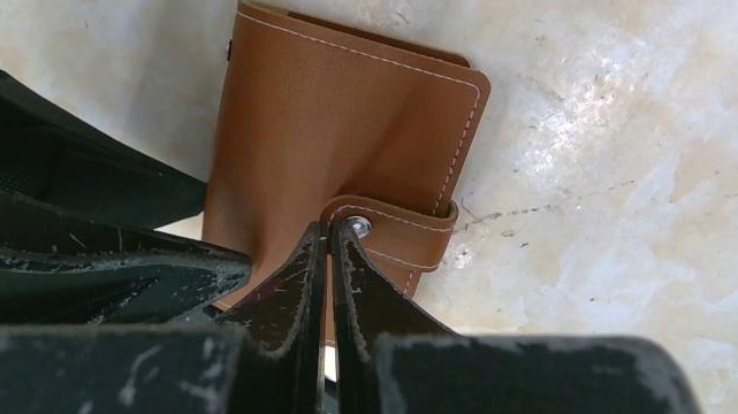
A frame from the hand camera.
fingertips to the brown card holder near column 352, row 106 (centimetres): 4
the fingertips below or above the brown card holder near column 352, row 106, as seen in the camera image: below
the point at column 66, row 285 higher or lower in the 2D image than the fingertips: lower
